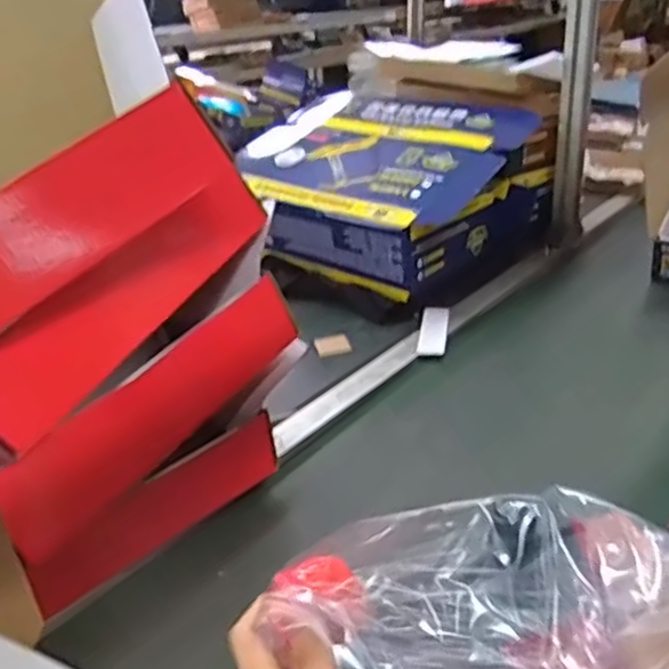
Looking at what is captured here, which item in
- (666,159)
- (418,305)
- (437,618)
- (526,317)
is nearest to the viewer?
(437,618)

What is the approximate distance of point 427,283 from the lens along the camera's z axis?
112.6 centimetres

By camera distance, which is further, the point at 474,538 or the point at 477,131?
the point at 477,131

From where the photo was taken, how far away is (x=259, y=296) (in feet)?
2.419

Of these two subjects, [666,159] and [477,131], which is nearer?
[477,131]

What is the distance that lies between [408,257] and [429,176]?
148 mm

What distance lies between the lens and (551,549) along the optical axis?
32.3cm

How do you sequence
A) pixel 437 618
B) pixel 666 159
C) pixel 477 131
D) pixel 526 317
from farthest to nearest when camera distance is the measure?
pixel 666 159 → pixel 477 131 → pixel 526 317 → pixel 437 618

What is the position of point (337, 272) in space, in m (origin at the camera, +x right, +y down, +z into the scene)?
(0.008, -0.103, 1.191)

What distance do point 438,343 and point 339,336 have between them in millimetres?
144

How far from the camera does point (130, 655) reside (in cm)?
60.5

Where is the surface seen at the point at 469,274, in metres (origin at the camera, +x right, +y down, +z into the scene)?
(0.228, -0.102, 1.199)

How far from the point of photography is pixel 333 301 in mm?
1142

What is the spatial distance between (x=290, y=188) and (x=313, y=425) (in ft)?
1.619

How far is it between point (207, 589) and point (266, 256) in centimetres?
68.1

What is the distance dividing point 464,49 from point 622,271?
0.545 metres

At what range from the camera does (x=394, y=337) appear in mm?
1071

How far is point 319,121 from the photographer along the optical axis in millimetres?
1406

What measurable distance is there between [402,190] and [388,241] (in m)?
0.101

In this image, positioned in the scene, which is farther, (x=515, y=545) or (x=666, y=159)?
(x=666, y=159)

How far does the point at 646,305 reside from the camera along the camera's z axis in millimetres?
1221

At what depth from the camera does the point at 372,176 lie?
47.46 inches

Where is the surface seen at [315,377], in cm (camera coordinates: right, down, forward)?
(-2.3, 5.9, 102.9)
